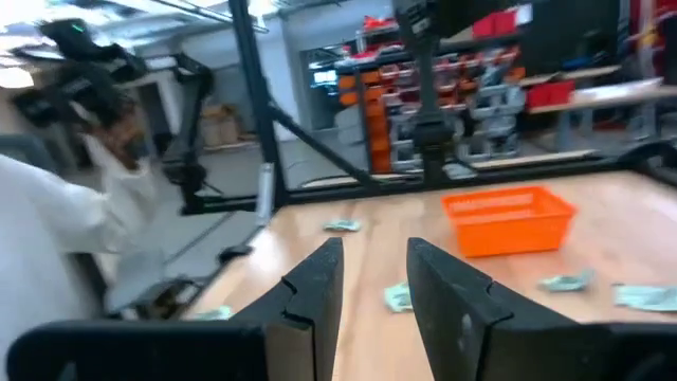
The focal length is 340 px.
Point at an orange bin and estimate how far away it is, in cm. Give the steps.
Pixel: (509, 221)
Edges: (454, 226), (572, 215)
Size in pixels = √((572 − 454)² + (226 − 215)²) = 119 px
Physical size ≈ 14.1 cm
Distance from the camera = focal length × physical size / size in pixels = 340 × 14.1 / 119 = 40.3 cm
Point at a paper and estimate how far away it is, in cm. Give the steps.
Pixel: (565, 284)
Edges: (546, 288), (590, 279)
Size in pixels = √((590 − 546)² + (288 − 279)²) = 45 px
Physical size ≈ 5.1 cm
Distance from the camera = focal length × physical size / size in pixels = 340 × 5.1 / 45 = 38.5 cm
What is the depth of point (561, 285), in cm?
36.7
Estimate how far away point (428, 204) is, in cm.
66.7
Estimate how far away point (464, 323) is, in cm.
6.7
